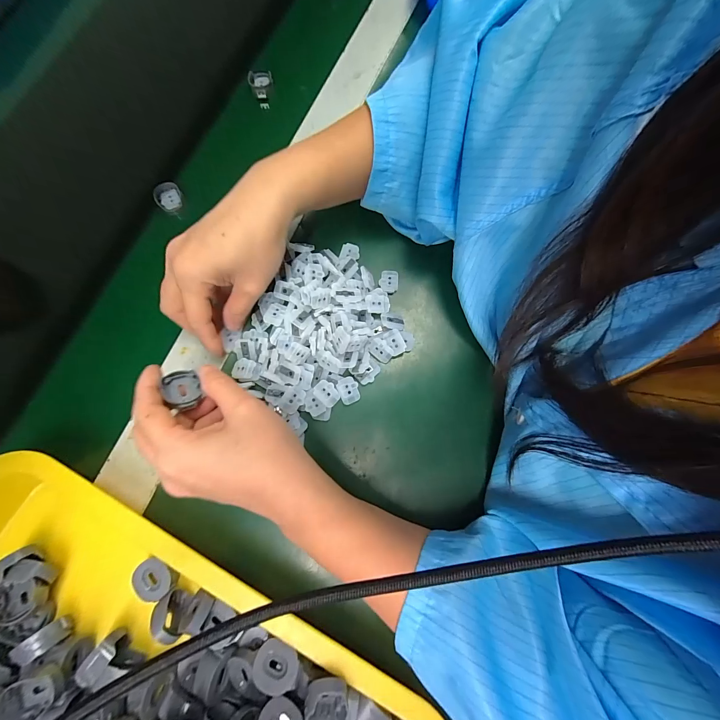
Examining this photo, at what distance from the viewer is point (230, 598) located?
0.203 metres

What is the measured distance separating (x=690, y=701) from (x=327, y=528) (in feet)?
0.529

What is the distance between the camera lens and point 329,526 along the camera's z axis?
18.0 cm

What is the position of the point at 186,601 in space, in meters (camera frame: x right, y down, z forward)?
(-0.127, 0.176, 0.226)

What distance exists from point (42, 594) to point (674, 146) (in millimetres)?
449

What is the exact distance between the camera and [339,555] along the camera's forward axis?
18.0cm

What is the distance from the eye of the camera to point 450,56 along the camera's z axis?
20.6 cm

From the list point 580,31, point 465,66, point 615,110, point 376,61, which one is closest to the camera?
point 615,110

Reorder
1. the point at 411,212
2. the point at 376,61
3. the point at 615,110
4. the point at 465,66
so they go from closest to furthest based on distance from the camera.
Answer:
the point at 615,110, the point at 465,66, the point at 411,212, the point at 376,61

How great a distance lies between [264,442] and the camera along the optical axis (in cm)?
18.2

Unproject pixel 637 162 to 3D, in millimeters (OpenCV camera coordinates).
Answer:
(128, -91, 142)

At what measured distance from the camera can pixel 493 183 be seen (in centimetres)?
20.9

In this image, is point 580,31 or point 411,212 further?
point 411,212

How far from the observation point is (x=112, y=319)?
0.321 metres

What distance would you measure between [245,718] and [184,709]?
0.041 metres

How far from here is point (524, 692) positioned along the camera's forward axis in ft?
0.526

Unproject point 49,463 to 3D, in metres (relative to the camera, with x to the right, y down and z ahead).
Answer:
(-0.224, 0.075, 0.223)

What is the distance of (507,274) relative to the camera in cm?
23.7

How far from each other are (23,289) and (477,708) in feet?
3.567

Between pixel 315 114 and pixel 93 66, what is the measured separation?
60.4cm

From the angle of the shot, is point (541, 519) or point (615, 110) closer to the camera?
point (615, 110)

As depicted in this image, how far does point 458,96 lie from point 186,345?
0.933ft

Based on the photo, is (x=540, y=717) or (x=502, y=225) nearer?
(x=540, y=717)
